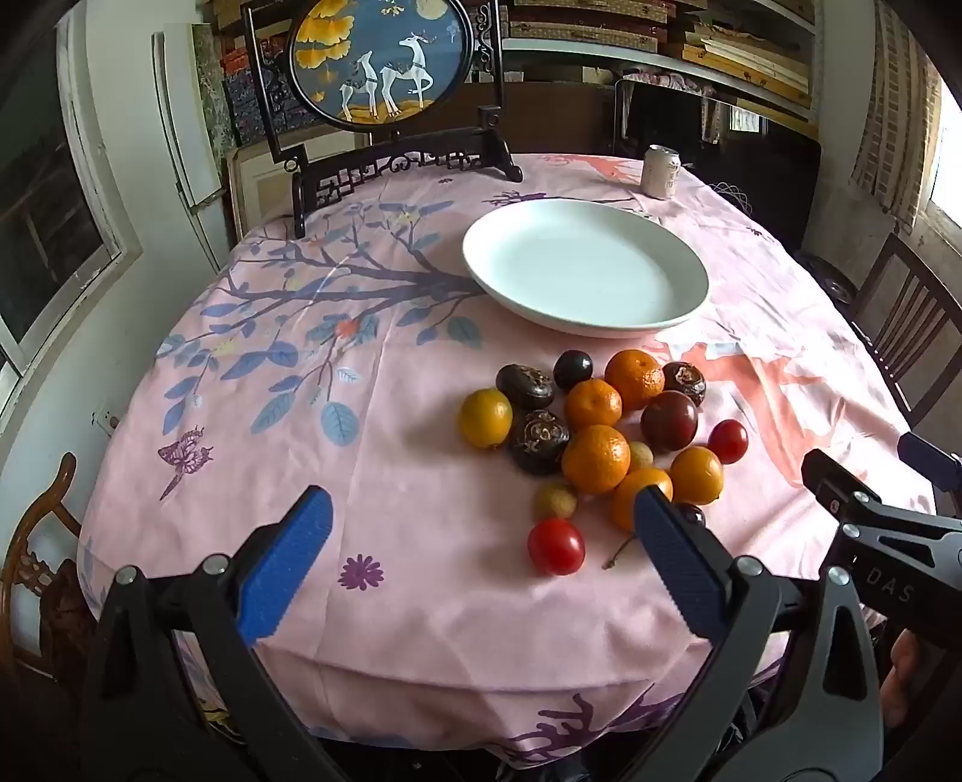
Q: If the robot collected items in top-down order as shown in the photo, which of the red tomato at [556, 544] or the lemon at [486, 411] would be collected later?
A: The red tomato
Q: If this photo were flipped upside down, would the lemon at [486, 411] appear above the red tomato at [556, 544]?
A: No
